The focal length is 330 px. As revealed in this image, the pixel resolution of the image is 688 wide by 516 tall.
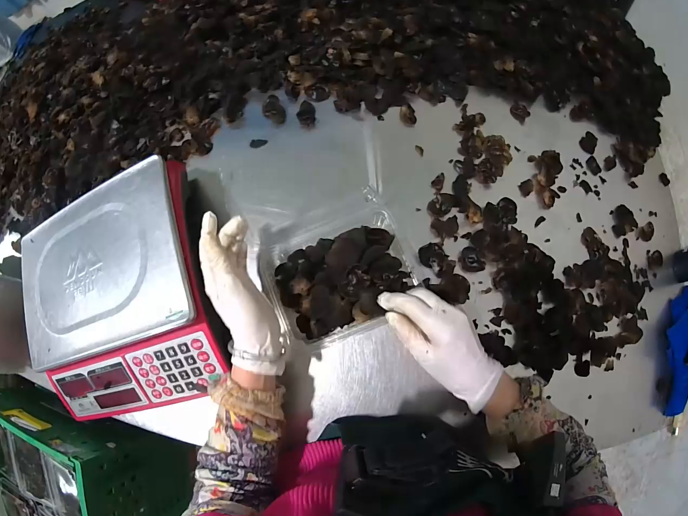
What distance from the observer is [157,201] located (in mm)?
342

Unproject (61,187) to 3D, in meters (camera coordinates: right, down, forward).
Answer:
(-0.504, -0.139, 0.428)

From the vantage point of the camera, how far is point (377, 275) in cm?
39.7

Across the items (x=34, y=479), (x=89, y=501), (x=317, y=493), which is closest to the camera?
(x=317, y=493)

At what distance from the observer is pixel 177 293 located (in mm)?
314

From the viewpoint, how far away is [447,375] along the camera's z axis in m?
0.291

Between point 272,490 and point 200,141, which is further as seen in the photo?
point 200,141

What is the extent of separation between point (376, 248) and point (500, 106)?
36.4 cm

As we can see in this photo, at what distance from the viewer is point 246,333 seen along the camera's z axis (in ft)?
0.980

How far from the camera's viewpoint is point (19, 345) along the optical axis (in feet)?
1.339

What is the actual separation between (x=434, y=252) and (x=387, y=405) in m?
0.201

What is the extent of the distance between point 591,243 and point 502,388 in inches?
12.04

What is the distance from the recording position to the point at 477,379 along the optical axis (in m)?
0.283

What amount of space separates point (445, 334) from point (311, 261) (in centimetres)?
17.3

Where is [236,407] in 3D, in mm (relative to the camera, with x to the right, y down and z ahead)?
(-101, 147, 287)

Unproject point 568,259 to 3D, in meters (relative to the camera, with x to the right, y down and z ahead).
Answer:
(0.349, -0.002, 0.422)

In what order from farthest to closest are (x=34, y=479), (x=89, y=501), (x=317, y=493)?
(x=34, y=479)
(x=89, y=501)
(x=317, y=493)

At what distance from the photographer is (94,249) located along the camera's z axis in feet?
1.082

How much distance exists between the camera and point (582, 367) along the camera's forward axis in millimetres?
376

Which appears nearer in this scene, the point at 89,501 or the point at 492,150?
the point at 89,501

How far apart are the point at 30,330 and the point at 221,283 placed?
1.094 ft

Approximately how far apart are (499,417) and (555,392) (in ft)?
0.612
